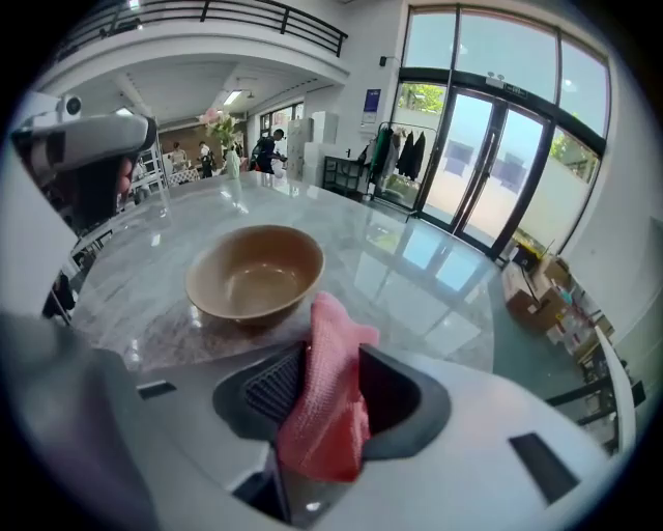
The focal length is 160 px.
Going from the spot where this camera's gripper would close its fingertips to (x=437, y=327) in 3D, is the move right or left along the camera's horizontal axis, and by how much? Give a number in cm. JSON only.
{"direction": "right", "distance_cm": 16.6}

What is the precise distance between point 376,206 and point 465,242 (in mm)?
1741

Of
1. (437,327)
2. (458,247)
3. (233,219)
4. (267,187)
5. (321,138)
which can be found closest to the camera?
(437,327)

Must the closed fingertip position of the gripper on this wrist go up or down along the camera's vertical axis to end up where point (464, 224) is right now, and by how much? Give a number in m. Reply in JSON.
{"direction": "up", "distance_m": 0.756}

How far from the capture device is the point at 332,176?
3221mm

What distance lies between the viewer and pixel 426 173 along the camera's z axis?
7.132 feet

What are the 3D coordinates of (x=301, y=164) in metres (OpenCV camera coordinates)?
(-0.718, -2.412, 3.275)

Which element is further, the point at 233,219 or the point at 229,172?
the point at 229,172

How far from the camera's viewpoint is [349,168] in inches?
107.87

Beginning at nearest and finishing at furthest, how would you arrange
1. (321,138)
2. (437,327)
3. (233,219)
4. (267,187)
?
(437,327)
(233,219)
(267,187)
(321,138)

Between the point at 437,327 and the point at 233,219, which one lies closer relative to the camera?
the point at 437,327

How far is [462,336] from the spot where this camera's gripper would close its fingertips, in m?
0.24

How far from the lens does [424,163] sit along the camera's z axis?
2.13 m

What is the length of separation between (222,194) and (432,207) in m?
3.06

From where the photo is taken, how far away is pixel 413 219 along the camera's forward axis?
258.5 cm

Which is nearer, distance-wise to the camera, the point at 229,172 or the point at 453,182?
the point at 229,172

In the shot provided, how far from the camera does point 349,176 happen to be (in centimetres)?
288.0

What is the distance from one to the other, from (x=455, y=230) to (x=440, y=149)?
54.38 inches

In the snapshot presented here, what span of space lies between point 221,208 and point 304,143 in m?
3.76

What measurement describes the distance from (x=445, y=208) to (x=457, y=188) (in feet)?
1.32

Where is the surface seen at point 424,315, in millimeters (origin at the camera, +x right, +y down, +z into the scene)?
(140, 75, 212)

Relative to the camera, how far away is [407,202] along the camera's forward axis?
108.78 inches

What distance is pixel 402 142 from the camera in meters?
2.08

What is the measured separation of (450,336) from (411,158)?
2750 millimetres

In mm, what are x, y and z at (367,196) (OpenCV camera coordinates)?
(723, -1448, 3035)

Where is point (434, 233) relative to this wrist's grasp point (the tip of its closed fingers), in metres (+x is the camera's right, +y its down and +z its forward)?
(1.653, -0.576, 2.120)

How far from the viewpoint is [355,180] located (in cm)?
293.7
